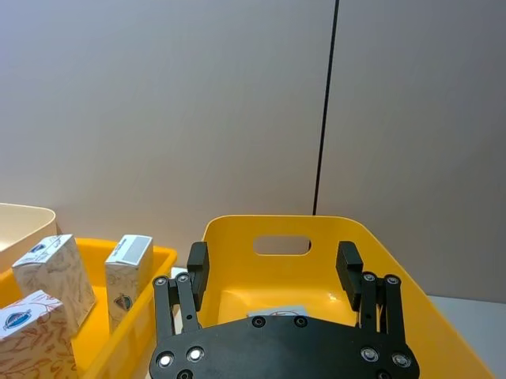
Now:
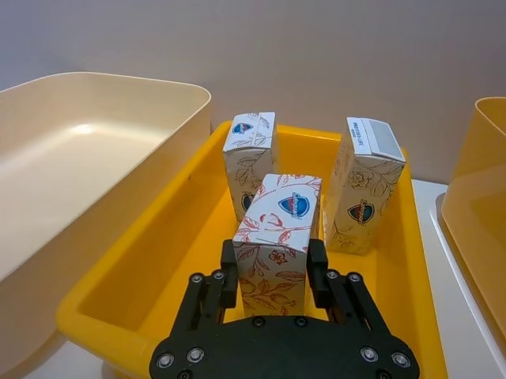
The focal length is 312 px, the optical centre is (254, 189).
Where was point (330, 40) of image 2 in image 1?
[136, 179]
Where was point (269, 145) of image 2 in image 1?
[45, 260]
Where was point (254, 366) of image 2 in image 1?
on the gripper
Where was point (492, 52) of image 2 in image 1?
[233, 186]
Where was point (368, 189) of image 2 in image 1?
[121, 285]
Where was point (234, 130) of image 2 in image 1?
[31, 250]
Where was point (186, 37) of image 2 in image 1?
[37, 175]
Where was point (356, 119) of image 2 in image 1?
[128, 236]
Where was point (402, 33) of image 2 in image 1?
[178, 175]
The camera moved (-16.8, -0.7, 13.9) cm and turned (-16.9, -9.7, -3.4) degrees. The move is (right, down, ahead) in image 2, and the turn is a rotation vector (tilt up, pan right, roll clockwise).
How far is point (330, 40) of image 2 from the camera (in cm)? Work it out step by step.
Same point in image 1: (136, 179)
Lens distortion: small
Without the rotation = (136, 179) rotated by (16.9, 9.7, 3.4) degrees = (192, 80)
Shift in x = 192 - 330 = -138 px
Pixels from centre = 192 - 254 = -62 px
Depth = (focal length × move right - pixels from centre × move ahead) / shift = (312 × (-16.8) - (-62) × 13.9) / (-138) = (-5241.6 - (-861.8)) / (-138) = -4379.8 / (-138) = 31.7 cm
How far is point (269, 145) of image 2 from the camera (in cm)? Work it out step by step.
Same point in image 1: (45, 260)
Lens distortion: small
Without the rotation = (45, 260) rotated by (16.9, 9.7, 3.4) degrees = (116, 155)
Shift in x = 116 - 269 = -153 px
Pixels from centre = 116 - 254 = -138 px
Depth = (focal length × move right - pixels from centre × move ahead) / shift = (312 × (-16.8) - (-138) × 13.9) / (-153) = (-5241.6 - (-1918.2)) / (-153) = -3323.4 / (-153) = 21.7 cm
